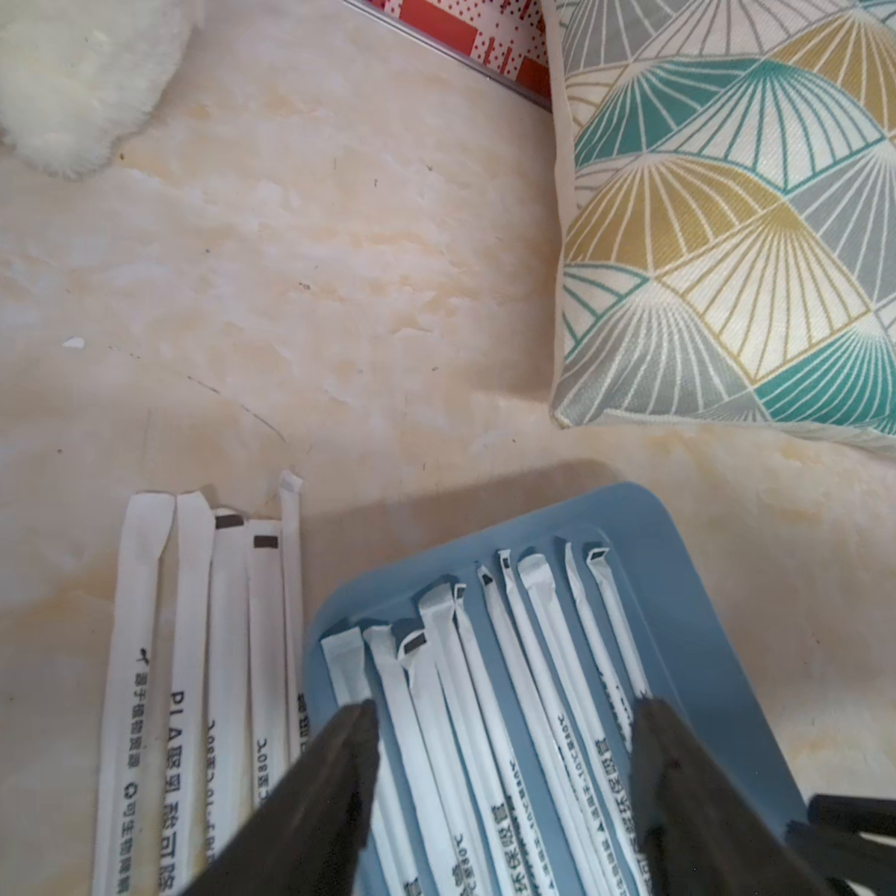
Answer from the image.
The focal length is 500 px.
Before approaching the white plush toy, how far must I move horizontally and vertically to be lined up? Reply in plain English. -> The offset is 17.7cm to the left and 12.4cm up.
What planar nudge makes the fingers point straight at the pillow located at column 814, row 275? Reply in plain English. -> You'd go 14.4cm to the right and 4.8cm up.
